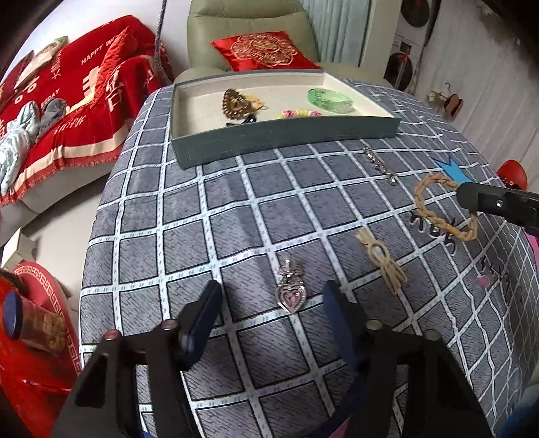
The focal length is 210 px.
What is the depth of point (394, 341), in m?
0.063
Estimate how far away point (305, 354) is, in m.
0.104
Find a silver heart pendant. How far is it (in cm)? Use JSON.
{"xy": [290, 297], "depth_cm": 12.3}
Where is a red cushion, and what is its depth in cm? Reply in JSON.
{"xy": [270, 55], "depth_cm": 67.7}
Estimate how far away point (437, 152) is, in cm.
25.1
